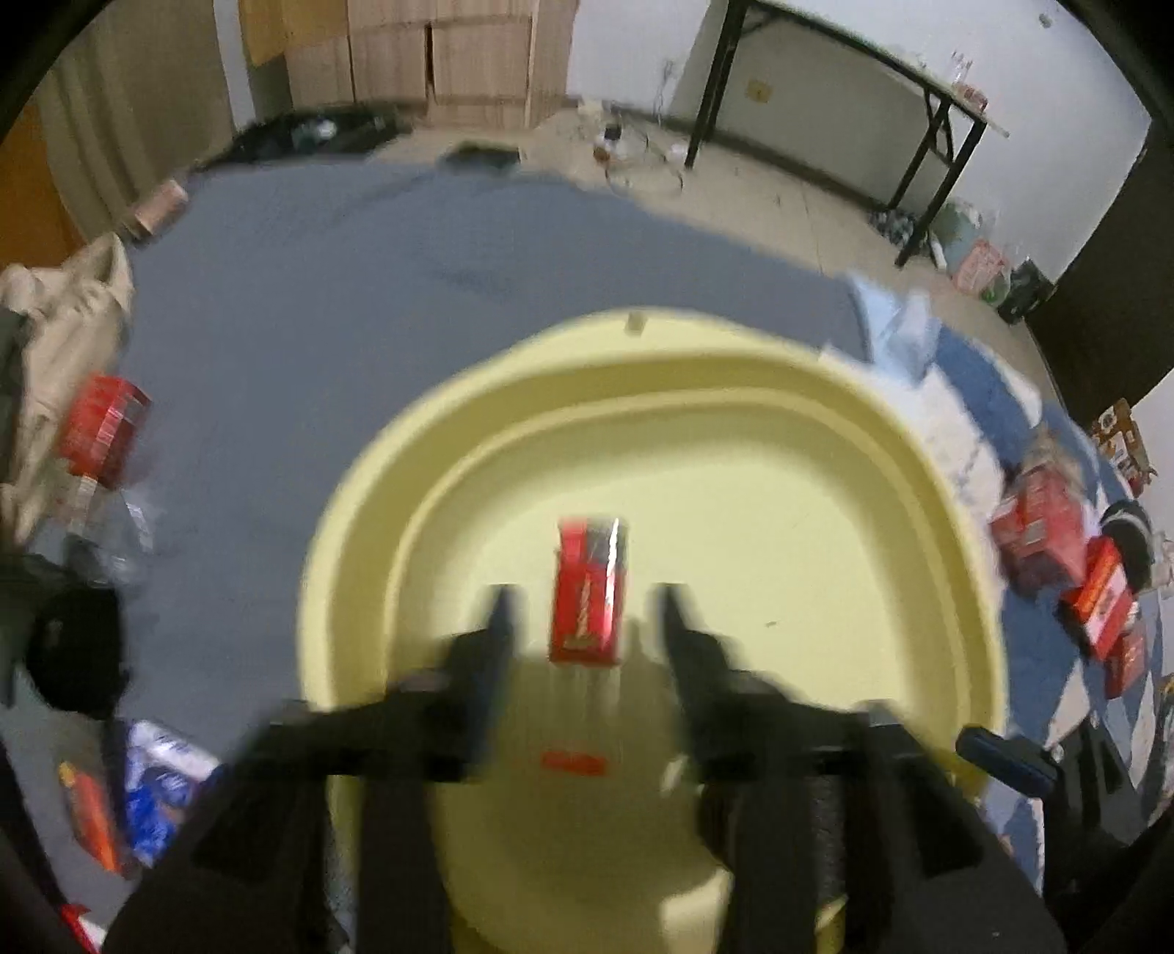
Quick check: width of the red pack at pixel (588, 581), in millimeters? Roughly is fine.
23 mm
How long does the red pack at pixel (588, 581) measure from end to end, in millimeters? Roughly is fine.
48 mm
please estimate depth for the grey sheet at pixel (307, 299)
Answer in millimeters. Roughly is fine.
183 mm
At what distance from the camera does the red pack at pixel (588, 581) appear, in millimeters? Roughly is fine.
144 mm
